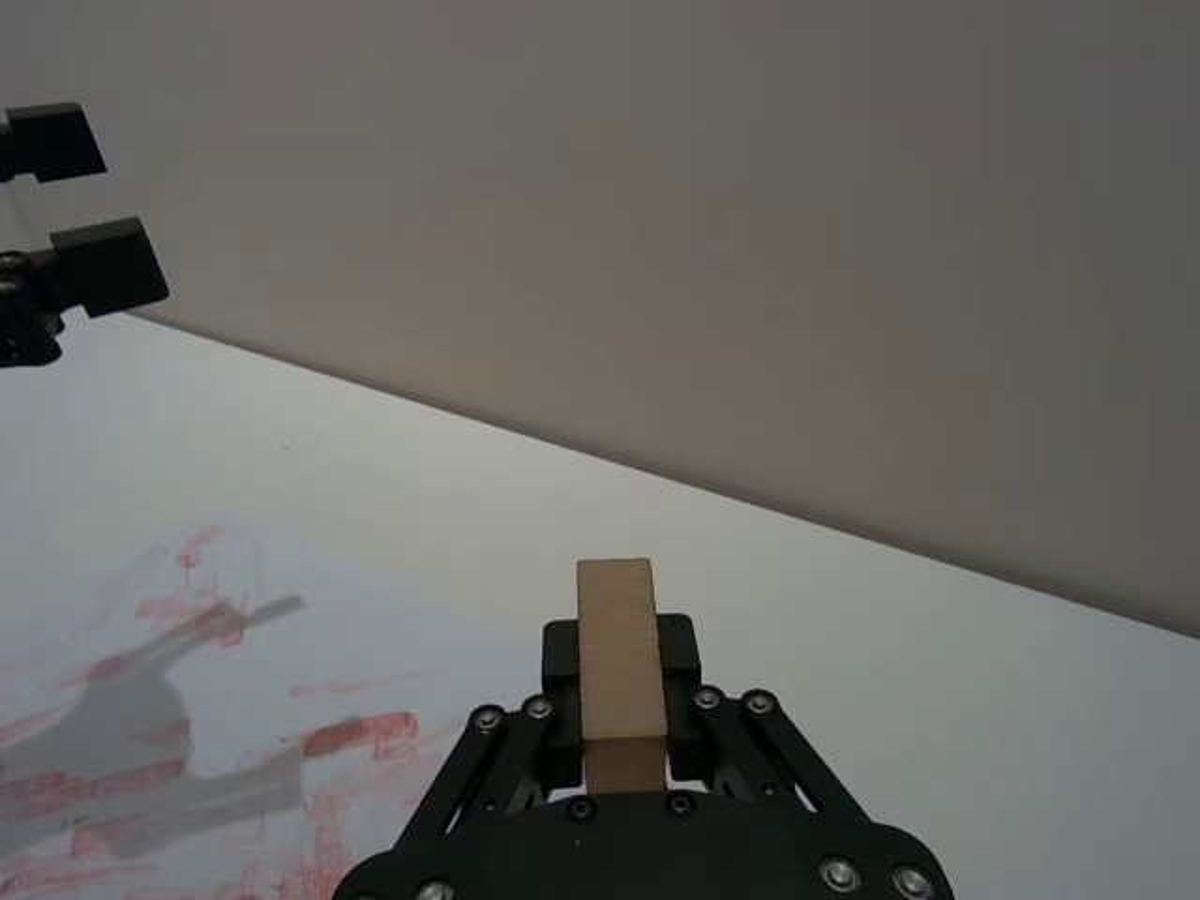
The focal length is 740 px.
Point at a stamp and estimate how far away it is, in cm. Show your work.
Location: (619, 657)
Edges: (577, 678), (662, 672)
Apparent span = √((662 − 577)² + (678 − 672)²) = 85 px
Physical span ≈ 1.7 cm
Distance = focal length × physical span / apparent span = 740 × 1.7 / 85 = 14.8 cm
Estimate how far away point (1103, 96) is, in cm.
28.8
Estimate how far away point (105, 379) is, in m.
0.516
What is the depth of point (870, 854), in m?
0.099
